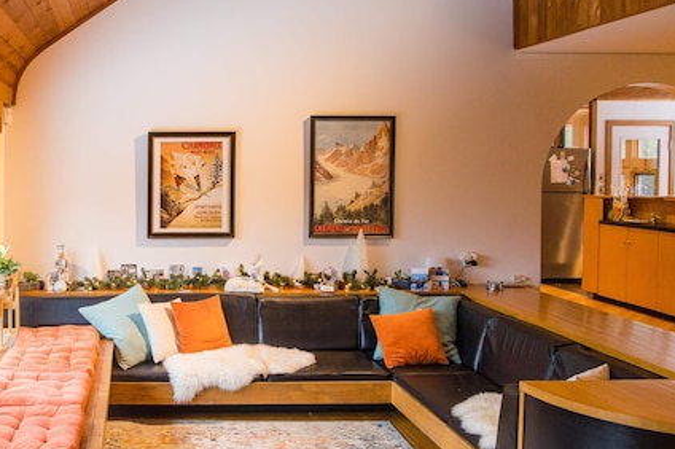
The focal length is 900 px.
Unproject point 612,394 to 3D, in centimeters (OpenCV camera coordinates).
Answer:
(109, 67, 359)

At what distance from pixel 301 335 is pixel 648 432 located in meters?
3.46

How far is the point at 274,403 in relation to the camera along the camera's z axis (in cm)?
587

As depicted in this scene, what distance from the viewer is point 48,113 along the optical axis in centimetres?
655

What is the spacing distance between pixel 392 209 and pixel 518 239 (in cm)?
104

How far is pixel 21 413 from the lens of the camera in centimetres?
394

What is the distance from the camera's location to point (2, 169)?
6502 millimetres

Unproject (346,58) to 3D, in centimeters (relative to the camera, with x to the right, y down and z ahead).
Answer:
(6, -125, 683)

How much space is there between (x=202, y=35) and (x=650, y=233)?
4897 millimetres

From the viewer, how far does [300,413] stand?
6.10 metres

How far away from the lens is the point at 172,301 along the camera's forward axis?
20.5 ft

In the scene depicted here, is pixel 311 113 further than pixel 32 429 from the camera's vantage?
Yes

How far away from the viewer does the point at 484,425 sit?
14.7 feet

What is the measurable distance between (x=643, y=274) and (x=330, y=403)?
4450 millimetres

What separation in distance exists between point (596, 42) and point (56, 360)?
13.9ft

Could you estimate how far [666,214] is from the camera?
939 centimetres

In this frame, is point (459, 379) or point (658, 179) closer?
point (459, 379)

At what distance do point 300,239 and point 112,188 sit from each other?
1461 mm

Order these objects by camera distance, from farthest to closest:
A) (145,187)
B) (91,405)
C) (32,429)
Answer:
1. (145,187)
2. (91,405)
3. (32,429)

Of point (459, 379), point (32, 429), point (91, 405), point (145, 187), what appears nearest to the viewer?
point (32, 429)

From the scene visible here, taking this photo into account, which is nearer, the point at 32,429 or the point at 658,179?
the point at 32,429

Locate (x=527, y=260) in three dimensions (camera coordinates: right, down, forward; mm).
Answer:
(1483, 282, 7086)

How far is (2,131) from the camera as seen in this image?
6.42m
